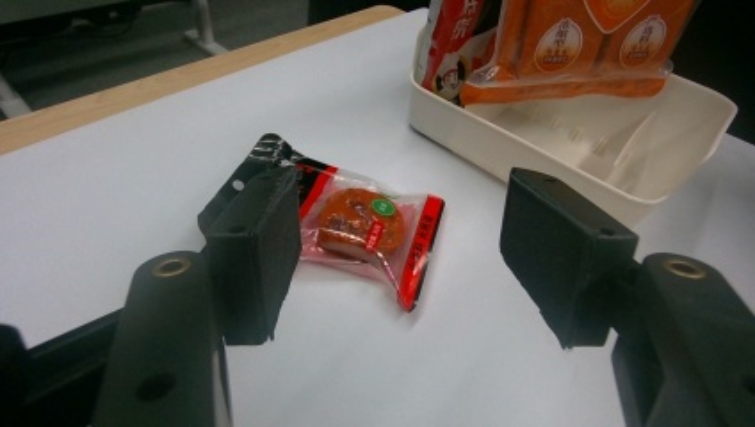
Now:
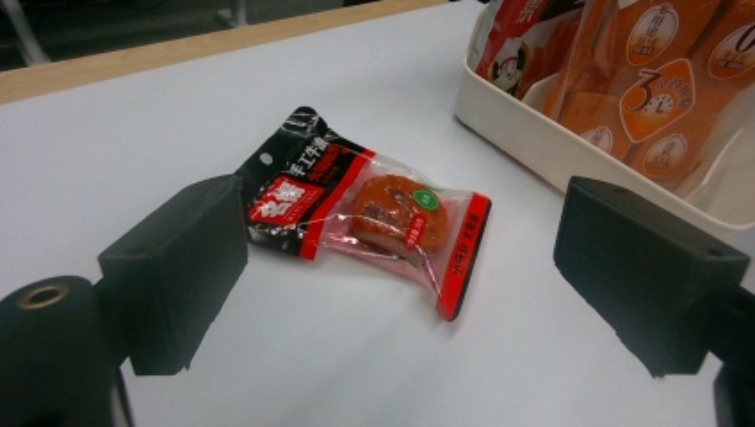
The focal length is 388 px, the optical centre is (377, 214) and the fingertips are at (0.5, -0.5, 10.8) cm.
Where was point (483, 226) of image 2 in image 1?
[437, 225]
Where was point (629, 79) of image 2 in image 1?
[549, 84]
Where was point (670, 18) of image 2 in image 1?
[573, 30]
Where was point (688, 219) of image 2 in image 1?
[600, 200]
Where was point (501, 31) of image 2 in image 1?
[438, 48]
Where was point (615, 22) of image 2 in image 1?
[523, 38]
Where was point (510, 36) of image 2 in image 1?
[447, 51]
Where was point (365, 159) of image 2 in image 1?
[328, 175]
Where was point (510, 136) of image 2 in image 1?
[458, 139]
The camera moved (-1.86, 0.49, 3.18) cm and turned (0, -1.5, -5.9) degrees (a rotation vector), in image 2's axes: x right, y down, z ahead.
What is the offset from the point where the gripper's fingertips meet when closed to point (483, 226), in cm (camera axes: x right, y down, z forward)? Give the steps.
In image 1: (437, 225)
Lens distortion: small
With the camera's turn undone = (437, 225) rotated by (0, 1.5, 5.9) degrees = (446, 232)
Parallax in x = 446 − 483 = -37 px
Pixels from centre = 446 − 377 = 69 px
Depth = (focal length × move right − pixels from centre × move ahead) ÷ parallax = (388 × (-1.86) − 69 × 3.18) ÷ (-37) = (-721.68 − 219.42) ÷ (-37) = -941.1 ÷ (-37) = 25.4 cm
Right of the camera = (x − centre x) × depth ÷ focal length = (483 − 377) × 25.4 ÷ 388 = 6.9 cm
Down from the camera = (y − centre y) × depth ÷ focal length = (226 − 214) × 25.4 ÷ 388 = 0.8 cm
Offset = (right, down, depth) − fingertips = (6.9, 0.8, 25.4) − (0.5, -0.5, 10.8) = (6.4, 1.3, 14.6) cm
Between the fingers? no
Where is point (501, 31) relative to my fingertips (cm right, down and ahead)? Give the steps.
In image 1: (438, 48)
Lens distortion: small
With the camera's turn undone = (438, 48) rotated by (0, 1.5, 5.9) degrees = (465, 55)
Parallax in x = 465 − 501 = -36 px
Pixels from centre = 465 − 377 = 88 px
Depth = (focal length × move right − pixels from centre × move ahead) ÷ parallax = (388 × (-1.86) − 88 × 3.18) ÷ (-36) = (-721.68 − 279.84) ÷ (-36) = -1001.52 ÷ (-36) = 27.8 cm
Right of the camera = (x − centre x) × depth ÷ focal length = (501 − 377) × 27.8 ÷ 388 = 8.9 cm
Down from the camera = (y − centre y) × depth ÷ focal length = (31 − 214) × 27.8 ÷ 388 = -13.1 cm
Offset = (right, down, depth) − fingertips = (8.9, -13.1, 27.8) − (0.5, -0.5, 10.8) = (8.4, -12.6, 17.0) cm
Between the fingers? no
